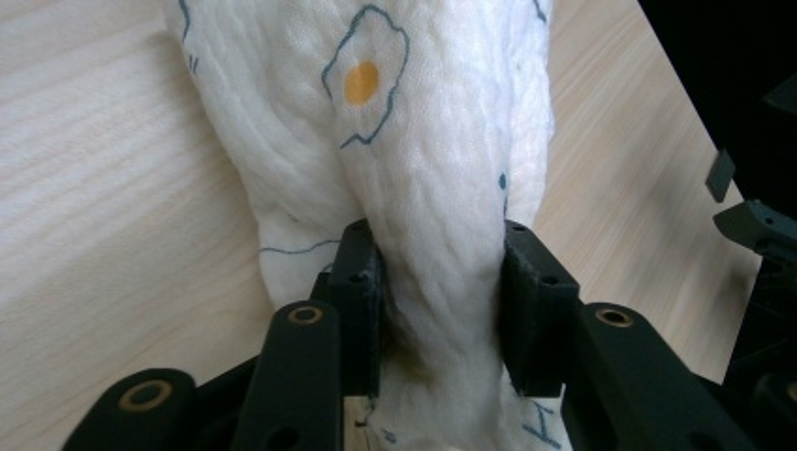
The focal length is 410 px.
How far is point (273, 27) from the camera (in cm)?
9.3
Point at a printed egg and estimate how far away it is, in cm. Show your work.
Pixel: (363, 83)
Opposite edges: (340, 120), (396, 25)
Size in pixels = √((396 − 340)² + (120 − 25)²) = 110 px
True size ≈ 2.2 cm
Distance from the camera = focal length × true size / size in pixels = 410 × 2.2 / 110 = 8.2 cm
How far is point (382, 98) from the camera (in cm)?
8.1
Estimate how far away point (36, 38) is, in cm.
11.5
